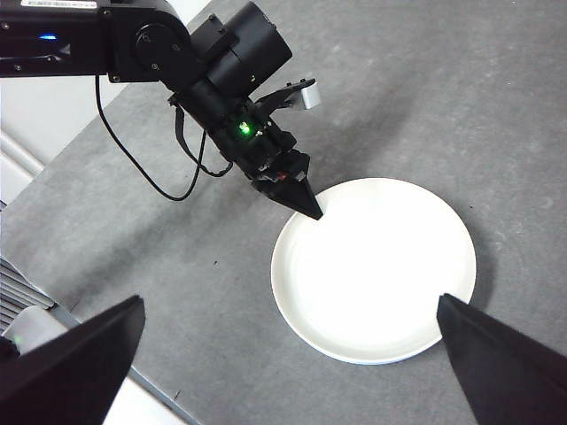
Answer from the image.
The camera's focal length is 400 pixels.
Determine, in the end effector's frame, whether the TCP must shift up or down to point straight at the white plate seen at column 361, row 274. down
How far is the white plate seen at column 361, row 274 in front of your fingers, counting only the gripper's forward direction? 27.3 centimetres
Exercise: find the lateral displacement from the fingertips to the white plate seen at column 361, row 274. right 7.6 centimetres
